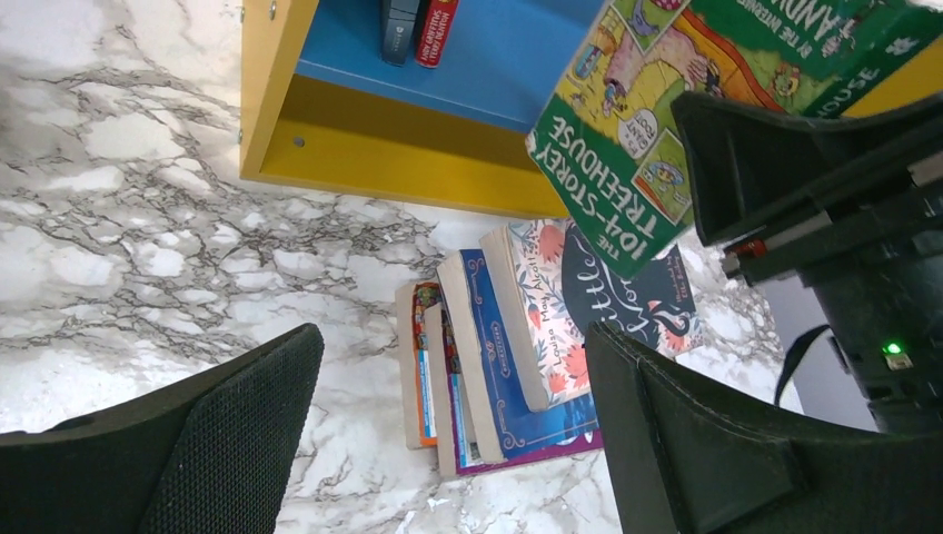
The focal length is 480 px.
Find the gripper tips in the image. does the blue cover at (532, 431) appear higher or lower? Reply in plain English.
In the image, the blue cover at (532, 431) appears lower than the gripper tips.

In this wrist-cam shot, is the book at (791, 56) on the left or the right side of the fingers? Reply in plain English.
Right, no doubt.

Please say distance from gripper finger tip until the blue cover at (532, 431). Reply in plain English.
About 20.7 cm from the blue cover at (532, 431).

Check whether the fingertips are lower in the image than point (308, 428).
No.

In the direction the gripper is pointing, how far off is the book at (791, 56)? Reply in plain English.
I'd say 10.9 cm.

